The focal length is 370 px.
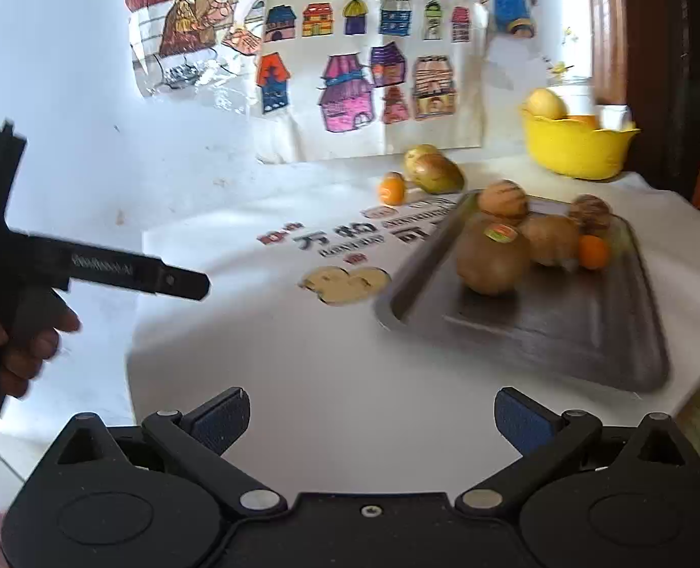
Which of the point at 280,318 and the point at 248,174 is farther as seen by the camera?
the point at 248,174

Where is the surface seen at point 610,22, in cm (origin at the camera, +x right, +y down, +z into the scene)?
(44.1, -46.6, 42.2)

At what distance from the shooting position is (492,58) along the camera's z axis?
0.522 meters

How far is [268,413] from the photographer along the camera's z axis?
0.205 metres

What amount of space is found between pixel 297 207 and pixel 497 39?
0.441 metres

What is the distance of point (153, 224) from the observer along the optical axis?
18.37 inches

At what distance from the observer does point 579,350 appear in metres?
0.214

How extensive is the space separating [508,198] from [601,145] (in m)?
0.256

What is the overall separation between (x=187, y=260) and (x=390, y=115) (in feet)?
1.121

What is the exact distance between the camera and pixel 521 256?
0.251 metres

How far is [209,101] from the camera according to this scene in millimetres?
421

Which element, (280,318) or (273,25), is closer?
(280,318)

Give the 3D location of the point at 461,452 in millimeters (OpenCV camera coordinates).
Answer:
(55, 83, 170)

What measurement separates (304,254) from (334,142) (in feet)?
0.710

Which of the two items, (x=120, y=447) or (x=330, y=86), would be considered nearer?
(x=120, y=447)

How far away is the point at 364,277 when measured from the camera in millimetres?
316

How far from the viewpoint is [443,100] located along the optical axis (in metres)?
0.527

